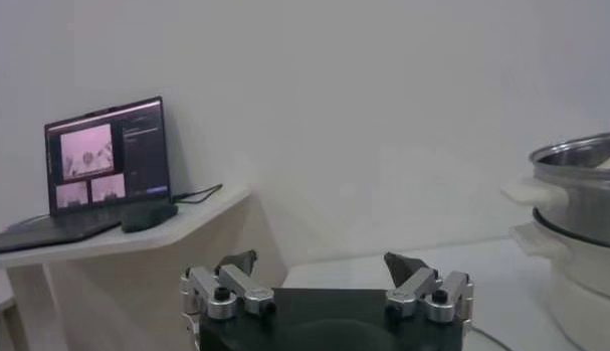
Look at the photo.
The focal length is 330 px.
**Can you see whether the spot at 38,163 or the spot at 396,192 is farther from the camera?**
the spot at 38,163

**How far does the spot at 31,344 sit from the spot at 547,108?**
1.339 metres

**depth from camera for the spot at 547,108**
0.658 metres

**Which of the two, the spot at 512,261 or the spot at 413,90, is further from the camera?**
the spot at 413,90

